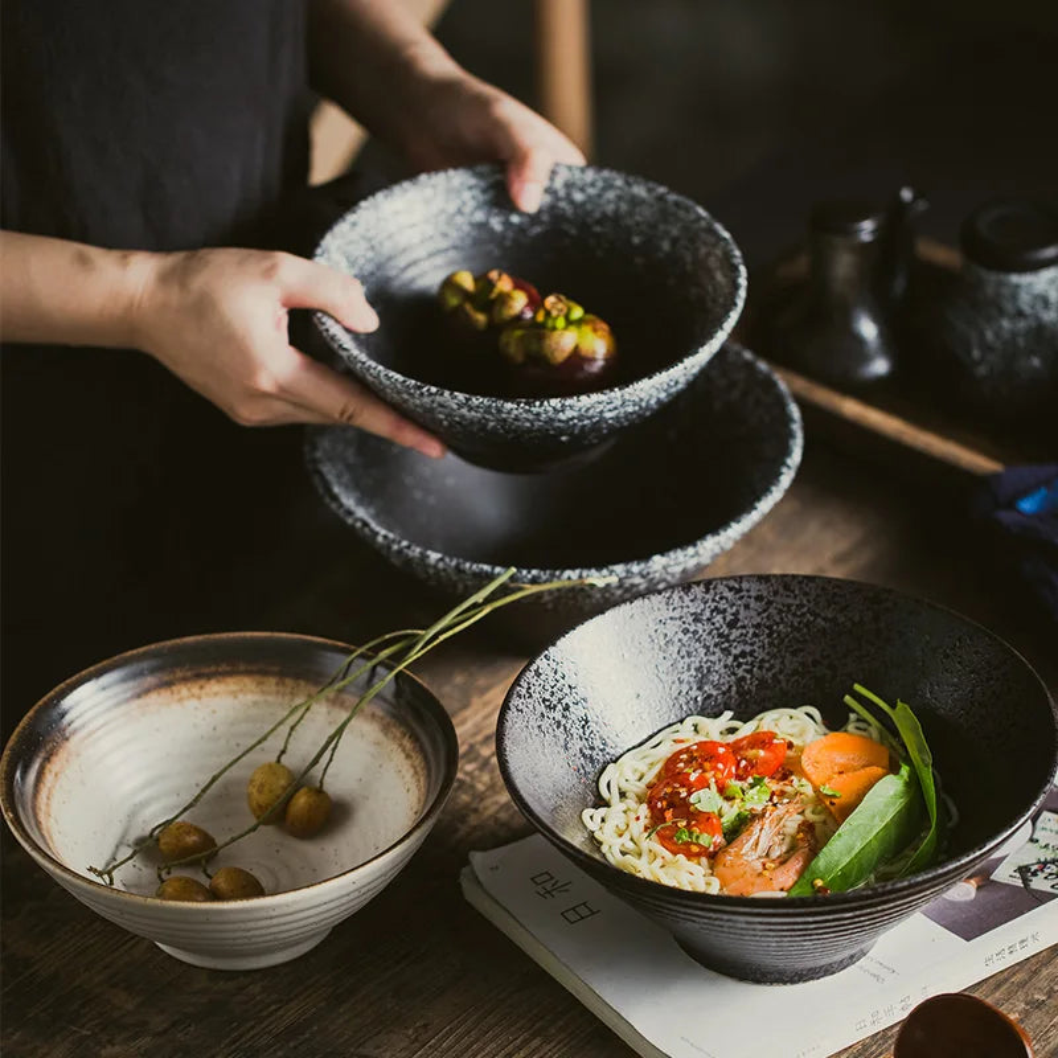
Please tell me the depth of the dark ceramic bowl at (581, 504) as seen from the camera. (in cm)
112.5 centimeters
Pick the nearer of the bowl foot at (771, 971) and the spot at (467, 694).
The bowl foot at (771, 971)
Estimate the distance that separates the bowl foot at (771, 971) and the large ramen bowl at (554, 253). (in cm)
39.4 centimeters
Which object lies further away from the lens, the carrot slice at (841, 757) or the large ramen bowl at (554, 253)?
The large ramen bowl
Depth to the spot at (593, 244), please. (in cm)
110.1 centimeters
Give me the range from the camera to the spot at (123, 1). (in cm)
104.6 centimeters
